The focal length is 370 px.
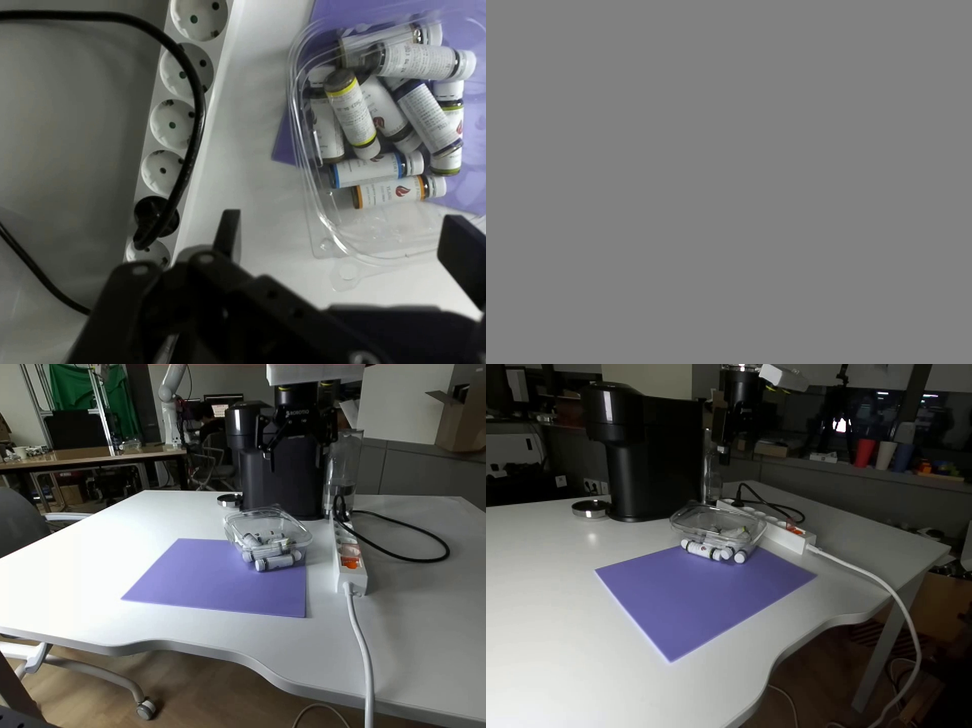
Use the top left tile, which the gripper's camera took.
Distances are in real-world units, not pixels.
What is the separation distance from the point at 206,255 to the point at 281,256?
27.1 cm

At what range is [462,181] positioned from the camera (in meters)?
0.323

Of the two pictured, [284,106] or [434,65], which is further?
[284,106]

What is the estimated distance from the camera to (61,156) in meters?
0.365

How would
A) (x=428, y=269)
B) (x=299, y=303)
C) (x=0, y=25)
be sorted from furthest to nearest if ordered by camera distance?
(x=428, y=269) → (x=0, y=25) → (x=299, y=303)

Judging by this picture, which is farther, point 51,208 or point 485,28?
point 51,208

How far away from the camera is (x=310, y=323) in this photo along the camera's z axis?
80 millimetres

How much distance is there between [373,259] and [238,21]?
25.7cm

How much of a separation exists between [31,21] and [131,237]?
0.198m

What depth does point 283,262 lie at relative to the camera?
379mm

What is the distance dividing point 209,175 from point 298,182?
0.084m

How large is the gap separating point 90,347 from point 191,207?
0.286 metres

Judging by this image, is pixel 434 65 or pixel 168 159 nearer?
pixel 434 65

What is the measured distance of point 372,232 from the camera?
35.3cm

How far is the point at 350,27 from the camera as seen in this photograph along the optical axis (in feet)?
0.955

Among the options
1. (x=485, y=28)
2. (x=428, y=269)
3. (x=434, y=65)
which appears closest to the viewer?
(x=434, y=65)

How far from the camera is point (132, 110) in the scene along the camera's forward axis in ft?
1.117

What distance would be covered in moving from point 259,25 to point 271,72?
39mm

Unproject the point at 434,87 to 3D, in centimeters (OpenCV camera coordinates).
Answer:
(15.1, -7.4, 28.2)

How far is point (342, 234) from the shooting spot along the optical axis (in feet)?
1.180

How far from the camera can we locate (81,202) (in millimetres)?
382

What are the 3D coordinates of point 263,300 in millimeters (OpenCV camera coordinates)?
(5, 29, 88)

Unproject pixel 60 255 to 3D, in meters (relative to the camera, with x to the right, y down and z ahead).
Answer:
(-0.191, 0.077, 0.408)
